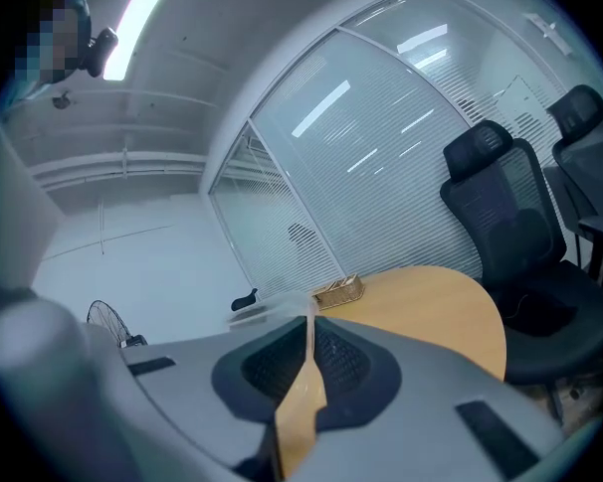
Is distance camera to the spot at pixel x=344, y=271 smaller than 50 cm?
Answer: No
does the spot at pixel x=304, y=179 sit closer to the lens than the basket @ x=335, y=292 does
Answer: No
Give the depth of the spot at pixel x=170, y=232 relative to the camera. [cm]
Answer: Approx. 156.7 cm
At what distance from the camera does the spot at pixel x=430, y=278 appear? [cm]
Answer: Approx. 44.6 cm
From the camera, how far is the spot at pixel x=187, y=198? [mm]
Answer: Approx. 1880 mm
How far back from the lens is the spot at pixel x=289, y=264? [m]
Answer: Approx. 1.299 m
